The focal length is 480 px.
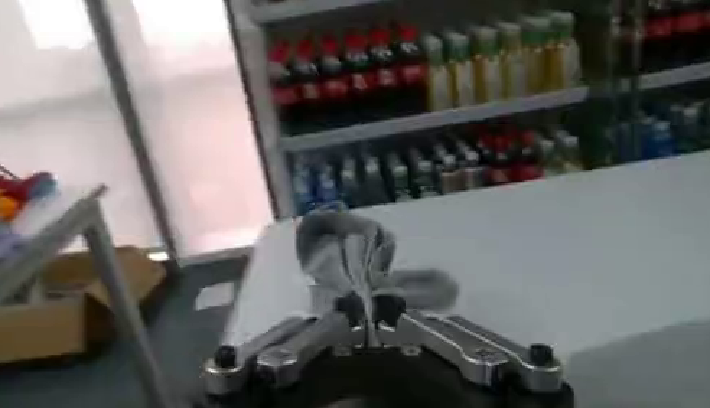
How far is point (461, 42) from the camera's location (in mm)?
1302

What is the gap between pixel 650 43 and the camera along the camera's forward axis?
4.356 ft

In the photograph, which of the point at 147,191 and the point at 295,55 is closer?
the point at 295,55

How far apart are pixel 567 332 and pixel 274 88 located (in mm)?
1110

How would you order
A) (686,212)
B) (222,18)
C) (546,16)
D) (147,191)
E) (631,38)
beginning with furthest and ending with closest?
(147,191)
(222,18)
(546,16)
(631,38)
(686,212)

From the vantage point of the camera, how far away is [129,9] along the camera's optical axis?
1.780 meters

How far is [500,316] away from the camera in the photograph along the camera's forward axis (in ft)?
1.286

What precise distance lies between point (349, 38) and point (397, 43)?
0.134 meters

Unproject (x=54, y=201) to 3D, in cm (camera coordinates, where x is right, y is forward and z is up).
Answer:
(-60.9, 93.7, 0.6)

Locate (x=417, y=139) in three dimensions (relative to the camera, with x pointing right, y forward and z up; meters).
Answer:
(0.208, 1.596, 0.218)

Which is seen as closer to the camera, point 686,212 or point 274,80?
point 686,212

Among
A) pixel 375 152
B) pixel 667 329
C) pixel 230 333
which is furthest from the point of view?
pixel 375 152

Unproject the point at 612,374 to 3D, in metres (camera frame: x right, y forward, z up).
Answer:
(0.164, 0.311, -0.108)

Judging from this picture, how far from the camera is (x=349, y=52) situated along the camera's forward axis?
131.0 cm

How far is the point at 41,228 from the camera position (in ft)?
2.625

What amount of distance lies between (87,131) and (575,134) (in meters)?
1.876

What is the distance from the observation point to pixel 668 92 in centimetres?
153.3

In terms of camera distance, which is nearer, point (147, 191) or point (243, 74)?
point (243, 74)

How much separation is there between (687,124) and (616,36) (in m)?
0.393

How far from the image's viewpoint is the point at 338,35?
1.557 m

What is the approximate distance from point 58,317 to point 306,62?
1296mm

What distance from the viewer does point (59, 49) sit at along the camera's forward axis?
6.004 feet

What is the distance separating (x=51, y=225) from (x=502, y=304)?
2.501 ft
